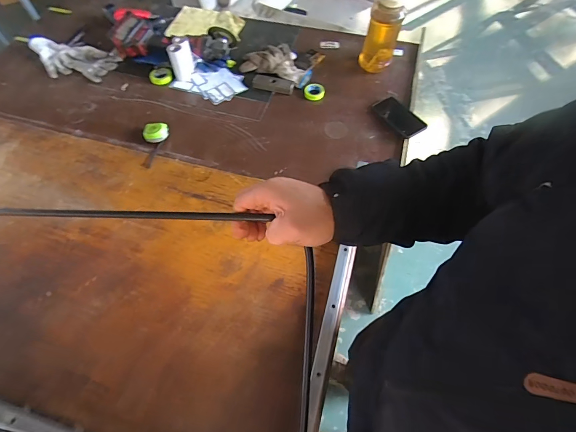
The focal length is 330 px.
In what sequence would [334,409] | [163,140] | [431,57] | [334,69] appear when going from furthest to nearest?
1. [431,57]
2. [334,409]
3. [334,69]
4. [163,140]

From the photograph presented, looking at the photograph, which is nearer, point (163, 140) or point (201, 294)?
point (201, 294)

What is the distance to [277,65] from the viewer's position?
40.36 inches

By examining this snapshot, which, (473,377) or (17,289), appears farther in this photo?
(17,289)

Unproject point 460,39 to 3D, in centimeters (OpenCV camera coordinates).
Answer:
(115.1, -118.8, 227.9)

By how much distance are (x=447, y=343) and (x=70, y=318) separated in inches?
28.50

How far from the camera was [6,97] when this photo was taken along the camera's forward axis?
3.391ft

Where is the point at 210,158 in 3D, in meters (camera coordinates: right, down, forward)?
(-0.209, -0.155, 0.875)

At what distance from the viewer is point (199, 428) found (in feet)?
1.93

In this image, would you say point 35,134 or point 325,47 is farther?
point 325,47

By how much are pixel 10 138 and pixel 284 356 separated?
989mm

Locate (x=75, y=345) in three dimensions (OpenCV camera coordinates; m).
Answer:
(-0.429, 0.262, 0.648)

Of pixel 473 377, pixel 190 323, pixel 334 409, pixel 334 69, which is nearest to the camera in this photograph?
pixel 473 377

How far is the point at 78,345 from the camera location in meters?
0.65

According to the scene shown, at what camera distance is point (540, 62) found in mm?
2230

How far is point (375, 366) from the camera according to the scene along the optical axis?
428mm

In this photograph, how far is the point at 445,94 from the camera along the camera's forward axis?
2.06 metres

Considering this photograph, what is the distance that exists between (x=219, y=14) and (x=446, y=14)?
1799 mm

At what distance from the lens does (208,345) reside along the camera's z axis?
0.65 m

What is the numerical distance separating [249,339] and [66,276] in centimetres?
43.5

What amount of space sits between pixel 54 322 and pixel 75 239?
0.19 m

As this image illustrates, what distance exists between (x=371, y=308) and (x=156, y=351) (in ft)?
3.32

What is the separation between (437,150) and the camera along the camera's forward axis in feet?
6.14
